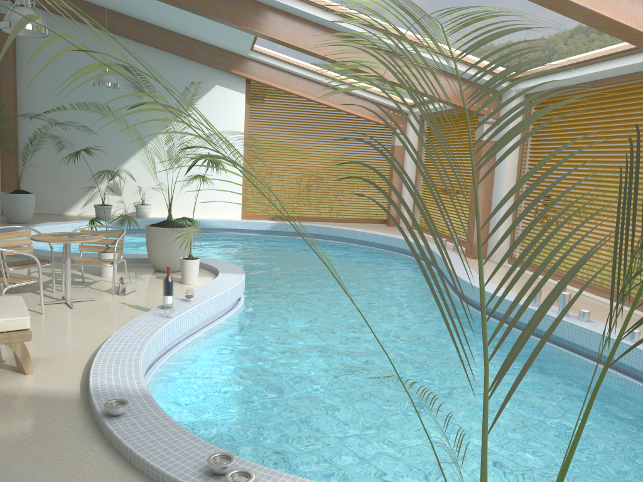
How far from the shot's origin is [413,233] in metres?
1.11

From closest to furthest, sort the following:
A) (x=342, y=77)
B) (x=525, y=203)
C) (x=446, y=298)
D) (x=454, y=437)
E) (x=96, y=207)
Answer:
(x=454, y=437), (x=446, y=298), (x=525, y=203), (x=96, y=207), (x=342, y=77)

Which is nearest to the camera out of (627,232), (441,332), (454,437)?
(627,232)

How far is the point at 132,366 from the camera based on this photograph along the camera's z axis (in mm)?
4088

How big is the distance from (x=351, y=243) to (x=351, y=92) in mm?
4030

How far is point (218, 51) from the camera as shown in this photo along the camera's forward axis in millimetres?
13726

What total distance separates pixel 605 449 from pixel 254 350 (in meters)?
3.16

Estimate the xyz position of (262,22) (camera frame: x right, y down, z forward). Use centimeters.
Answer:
(-97, -357, 907)

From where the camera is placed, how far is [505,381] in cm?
511

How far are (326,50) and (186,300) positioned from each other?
5.29 metres

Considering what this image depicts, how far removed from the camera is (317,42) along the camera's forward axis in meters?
9.29

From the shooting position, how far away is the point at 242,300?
7.48 metres

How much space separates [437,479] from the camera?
343cm

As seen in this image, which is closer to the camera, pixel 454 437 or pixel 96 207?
pixel 454 437

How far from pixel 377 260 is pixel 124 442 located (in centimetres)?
851

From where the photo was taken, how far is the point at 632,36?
506 centimetres

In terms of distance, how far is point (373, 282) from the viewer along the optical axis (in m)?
9.14

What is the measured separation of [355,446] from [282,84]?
11.7m

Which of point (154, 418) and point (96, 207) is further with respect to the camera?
point (96, 207)

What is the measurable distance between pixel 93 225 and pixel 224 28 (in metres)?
6.43

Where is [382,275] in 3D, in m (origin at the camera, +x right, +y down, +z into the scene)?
(1.06, 0.60, 9.75)

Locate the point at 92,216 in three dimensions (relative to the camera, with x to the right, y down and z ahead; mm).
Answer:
(-5686, -601, 13834)

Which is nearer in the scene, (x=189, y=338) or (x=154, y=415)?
(x=154, y=415)
